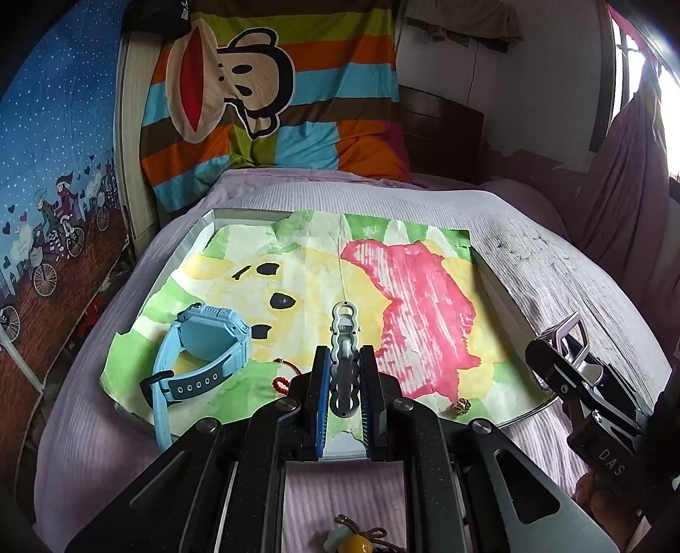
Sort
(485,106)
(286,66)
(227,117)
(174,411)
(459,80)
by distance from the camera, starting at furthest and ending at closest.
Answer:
(485,106), (459,80), (286,66), (227,117), (174,411)

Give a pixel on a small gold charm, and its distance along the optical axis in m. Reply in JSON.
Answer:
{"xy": [461, 406], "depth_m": 0.176}

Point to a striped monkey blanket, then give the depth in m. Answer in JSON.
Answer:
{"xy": [271, 94], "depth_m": 0.980}

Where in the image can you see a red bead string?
[280,383]

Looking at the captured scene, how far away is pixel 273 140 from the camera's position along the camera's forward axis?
994mm

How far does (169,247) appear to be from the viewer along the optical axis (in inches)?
12.33

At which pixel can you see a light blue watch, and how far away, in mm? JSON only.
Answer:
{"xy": [204, 353], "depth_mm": 155}

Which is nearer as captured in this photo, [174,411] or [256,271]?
[174,411]

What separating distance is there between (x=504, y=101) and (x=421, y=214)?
1.575 m

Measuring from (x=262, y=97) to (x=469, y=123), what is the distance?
1.249 metres

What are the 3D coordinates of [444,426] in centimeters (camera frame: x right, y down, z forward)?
(3.1, 4.2, 6.6)

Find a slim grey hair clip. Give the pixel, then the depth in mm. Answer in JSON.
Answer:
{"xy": [344, 340], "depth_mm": 119}

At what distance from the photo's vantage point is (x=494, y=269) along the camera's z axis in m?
0.337

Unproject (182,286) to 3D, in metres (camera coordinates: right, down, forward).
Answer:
(-0.141, -0.001, 0.202)

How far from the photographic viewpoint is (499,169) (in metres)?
1.275

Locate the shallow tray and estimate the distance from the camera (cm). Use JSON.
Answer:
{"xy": [501, 293], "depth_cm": 27.0}

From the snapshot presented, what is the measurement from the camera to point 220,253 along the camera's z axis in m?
0.256

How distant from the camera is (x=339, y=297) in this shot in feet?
0.812

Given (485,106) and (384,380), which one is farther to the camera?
(485,106)

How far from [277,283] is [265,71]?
50.85 inches

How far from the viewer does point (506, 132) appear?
1.155 m

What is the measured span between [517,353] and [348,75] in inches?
53.42

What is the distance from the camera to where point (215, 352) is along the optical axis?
0.153m
